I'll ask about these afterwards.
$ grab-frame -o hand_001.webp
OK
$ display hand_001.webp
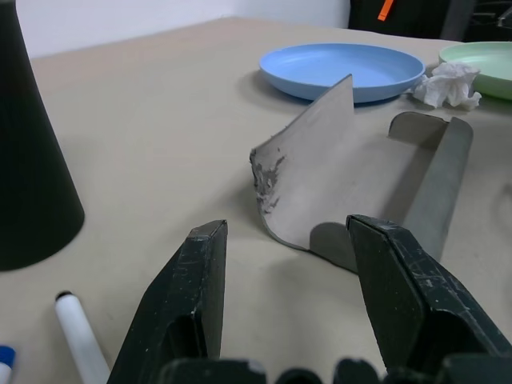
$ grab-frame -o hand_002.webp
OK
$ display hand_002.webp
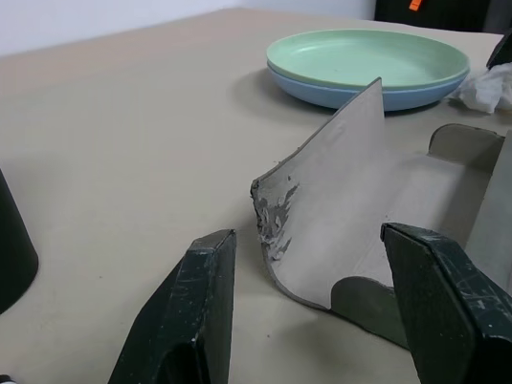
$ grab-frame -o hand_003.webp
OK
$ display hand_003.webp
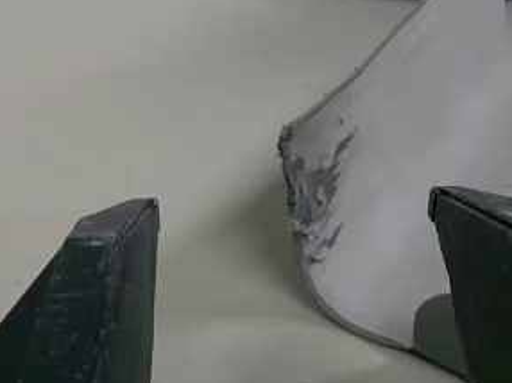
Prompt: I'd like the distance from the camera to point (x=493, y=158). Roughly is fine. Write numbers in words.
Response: twenty-one centimetres

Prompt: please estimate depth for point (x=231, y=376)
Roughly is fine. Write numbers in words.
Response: sixteen centimetres

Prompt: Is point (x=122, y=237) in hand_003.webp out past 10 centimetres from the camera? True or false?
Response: false

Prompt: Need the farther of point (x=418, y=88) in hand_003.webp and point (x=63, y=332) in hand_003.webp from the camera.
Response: point (x=418, y=88) in hand_003.webp

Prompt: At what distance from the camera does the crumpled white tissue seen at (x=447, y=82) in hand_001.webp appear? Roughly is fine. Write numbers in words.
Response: thirty centimetres

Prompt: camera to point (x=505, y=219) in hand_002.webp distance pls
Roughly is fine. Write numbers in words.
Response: fourteen centimetres

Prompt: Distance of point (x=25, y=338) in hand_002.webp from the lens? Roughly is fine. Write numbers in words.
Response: fifteen centimetres

